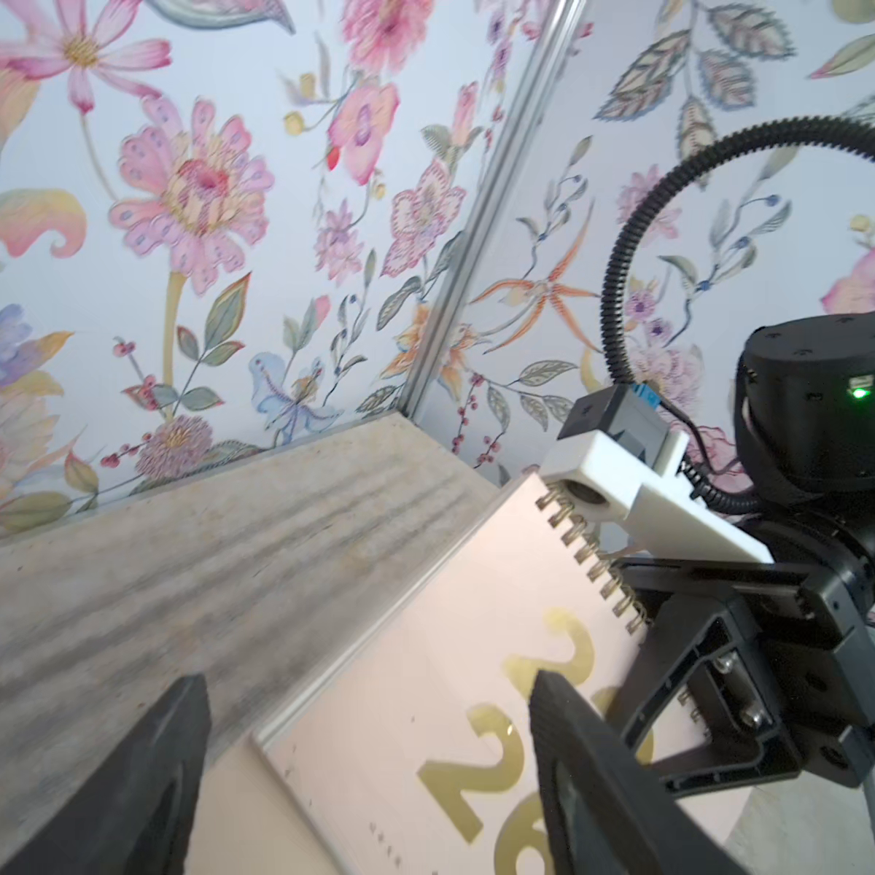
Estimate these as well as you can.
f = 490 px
Is the gold spiral at (588, 561) still farther away than 0.1 m along the line the tool tip is pointing?
[A] Yes
[B] No
B

My fingers vs the gold spiral at (588, 561): how far apart, left to right?
[A] 0.082 m to the left
[B] 0.082 m to the right
B

